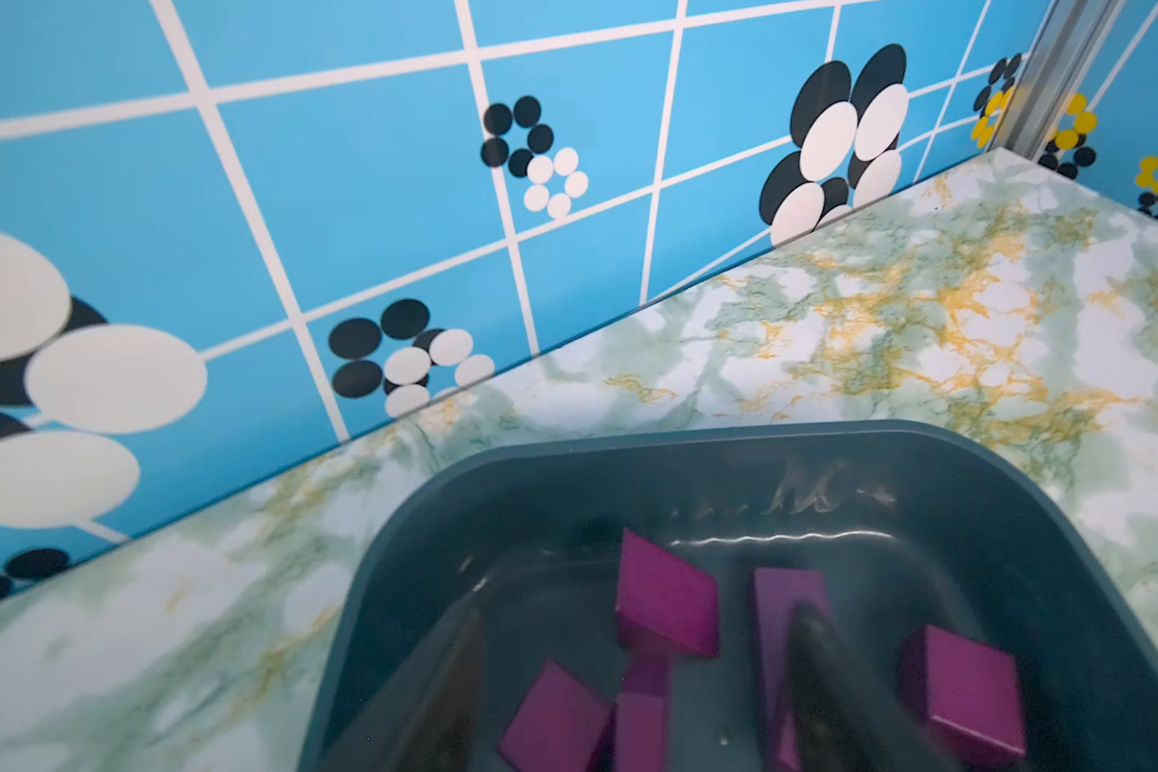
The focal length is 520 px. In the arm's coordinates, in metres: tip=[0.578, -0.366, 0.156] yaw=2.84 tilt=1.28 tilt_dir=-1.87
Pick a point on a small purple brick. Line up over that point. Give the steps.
Small purple brick: pixel (666, 592)
Where the gripper would land: (622, 753)
Gap right in the image ≈ 0.017 m
Gap up in the image ≈ 0.047 m
Image right, in the arm's axes = (cos(yaw), sin(yaw)) = (cos(2.84), sin(2.84)) = (-0.955, 0.297)
Image up, in the arm's axes = (-sin(yaw), cos(yaw)) = (-0.297, -0.955)
Move = gap right × image right + gap up × image up = 0.017 × (-0.955, 0.297) + 0.047 × (-0.297, -0.955) = (-0.030, -0.040) m
Target = tip + move = (0.578, -0.366) + (-0.030, -0.040) = (0.548, -0.406) m
Distance to move = √((-0.030)² + (-0.040)²) = 0.050 m
Lined up already (within 0.02 m)? 0.050 ≥ 0.02, so no
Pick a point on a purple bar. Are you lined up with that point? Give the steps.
Purple bar: pixel (784, 589)
Where the gripper would land: (622, 753)
Gap right in the image ≈ 0.066 m
Gap up in the image ≈ 0.053 m
Image right, in the arm's axes = (cos(yaw), sin(yaw)) = (cos(2.84), sin(2.84)) = (-0.955, 0.297)
Image up, in the arm's axes = (-sin(yaw), cos(yaw)) = (-0.297, -0.955)
Move = gap right × image right + gap up × image up = 0.066 × (-0.955, 0.297) + 0.053 × (-0.297, -0.955) = (-0.079, -0.031) m
Target = tip + move = (0.578, -0.366) + (-0.079, -0.031) = (0.499, -0.397) m
Distance to move = √((-0.079)² + (-0.031)²) = 0.085 m
Lined up (within 0.02 m)? 0.085 ≥ 0.02, so no
